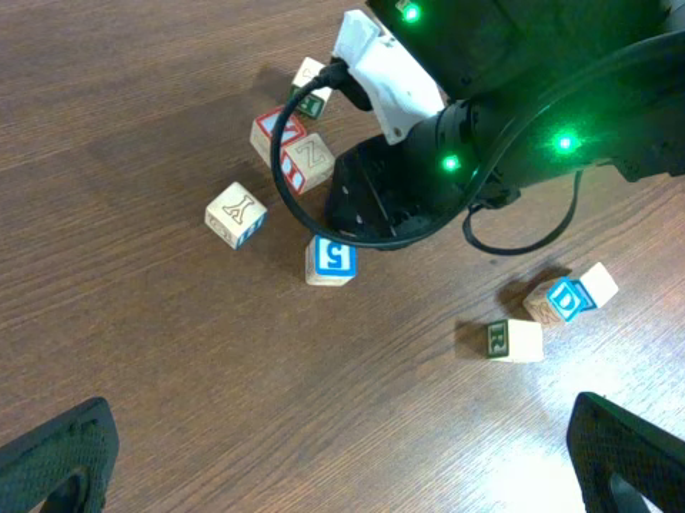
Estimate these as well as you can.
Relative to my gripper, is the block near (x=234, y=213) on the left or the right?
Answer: left
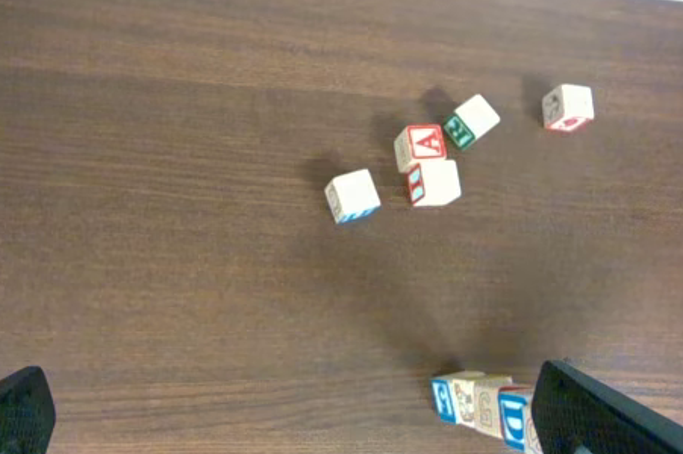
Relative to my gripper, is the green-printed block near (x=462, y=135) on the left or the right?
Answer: right
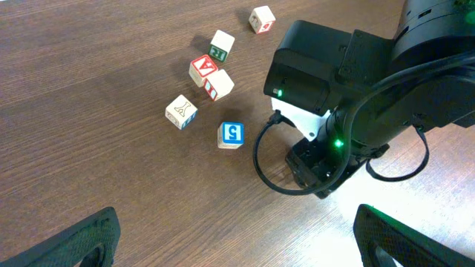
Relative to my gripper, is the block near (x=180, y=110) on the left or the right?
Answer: left
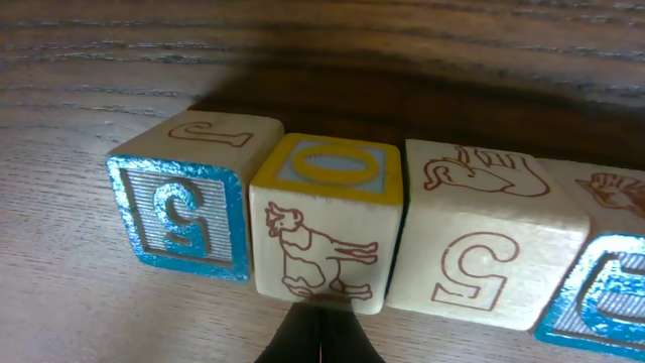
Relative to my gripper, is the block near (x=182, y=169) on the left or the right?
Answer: left
